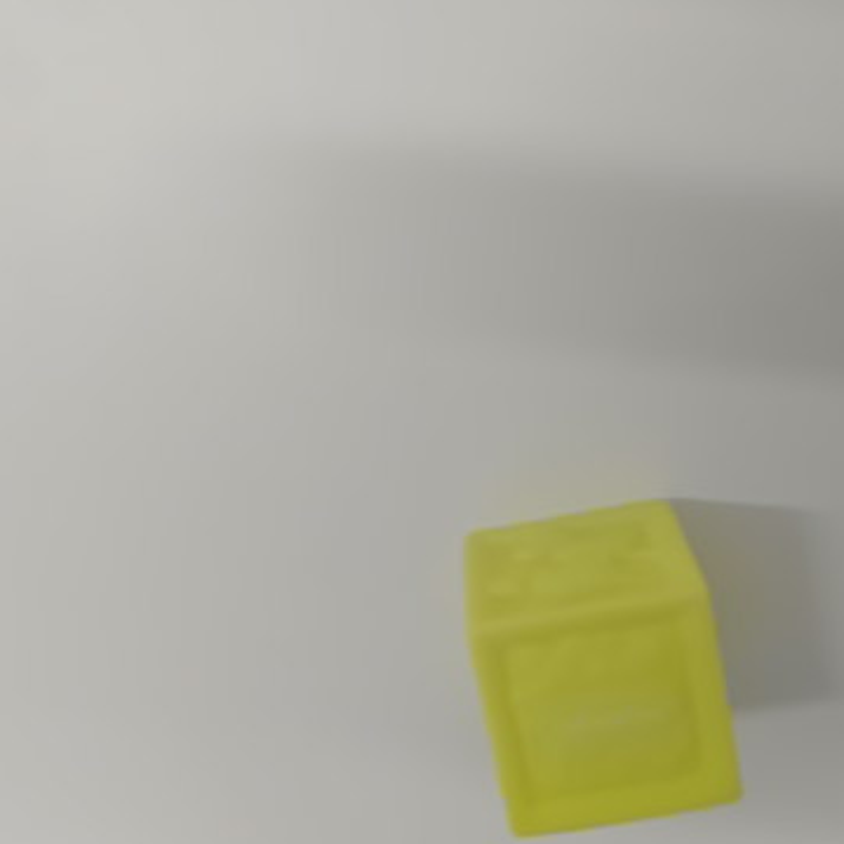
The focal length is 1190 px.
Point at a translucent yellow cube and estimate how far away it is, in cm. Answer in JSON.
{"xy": [603, 664], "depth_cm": 26.4}
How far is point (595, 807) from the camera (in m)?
0.274
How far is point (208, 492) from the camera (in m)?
0.310
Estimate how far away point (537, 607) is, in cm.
26.5
